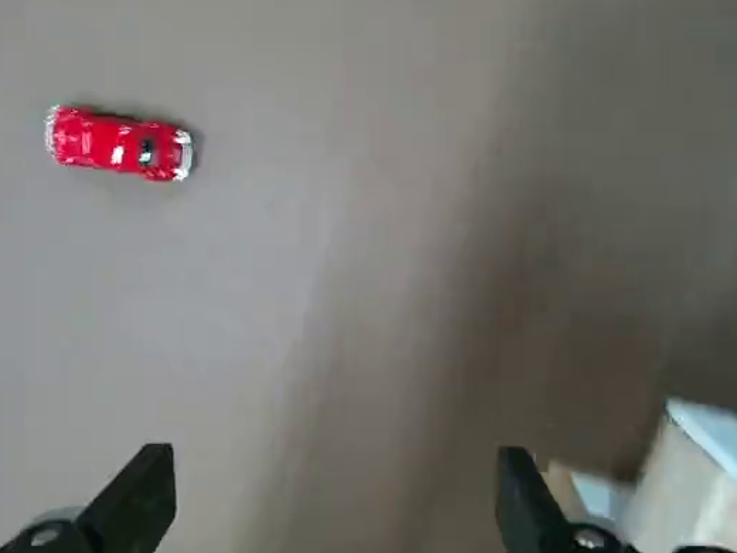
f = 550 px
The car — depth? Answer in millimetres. 400 millimetres
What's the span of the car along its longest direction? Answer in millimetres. 119 millimetres
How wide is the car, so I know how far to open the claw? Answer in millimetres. 41 millimetres
